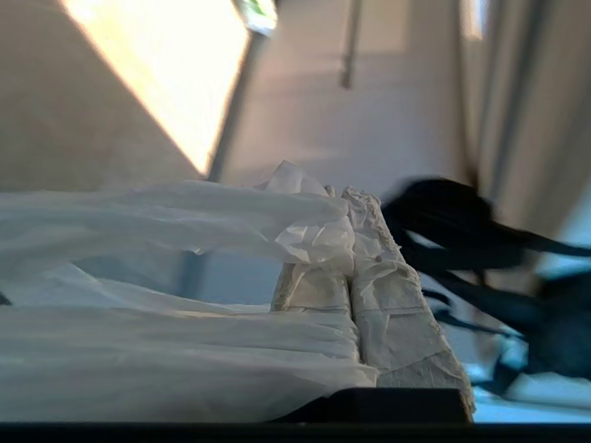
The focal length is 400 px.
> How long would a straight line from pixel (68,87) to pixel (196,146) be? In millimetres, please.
roughly 495 millimetres
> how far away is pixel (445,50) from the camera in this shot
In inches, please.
Approximately 52.7 inches.
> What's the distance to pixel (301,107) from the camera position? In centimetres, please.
138.2 centimetres or so.
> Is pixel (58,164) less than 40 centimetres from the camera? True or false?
False.
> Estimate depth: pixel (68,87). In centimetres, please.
84.7 centimetres or so.
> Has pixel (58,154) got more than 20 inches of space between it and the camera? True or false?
True.
